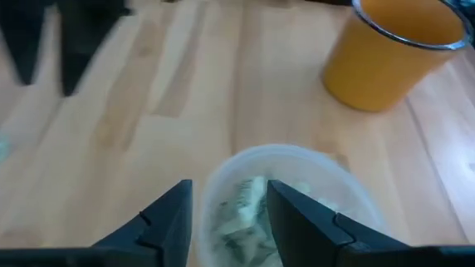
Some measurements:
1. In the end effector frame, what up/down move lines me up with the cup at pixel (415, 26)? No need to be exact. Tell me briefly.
Roughly 0.08 m up.
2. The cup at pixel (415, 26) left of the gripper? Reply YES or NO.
NO.
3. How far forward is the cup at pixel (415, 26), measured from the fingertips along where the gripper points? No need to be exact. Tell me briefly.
Approximately 0.22 m.
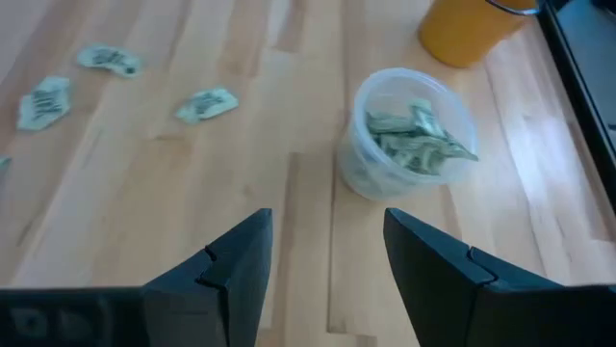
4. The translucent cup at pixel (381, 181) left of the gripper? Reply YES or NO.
NO.
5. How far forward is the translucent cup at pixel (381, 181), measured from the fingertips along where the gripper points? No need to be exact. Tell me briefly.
Approximately 0.14 m.
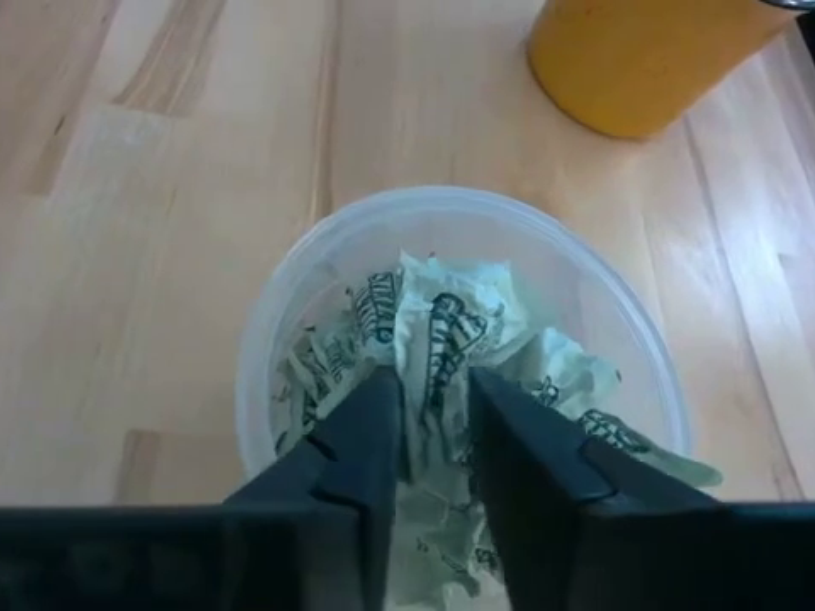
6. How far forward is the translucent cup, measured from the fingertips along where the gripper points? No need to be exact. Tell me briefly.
Approximately 0.04 m.
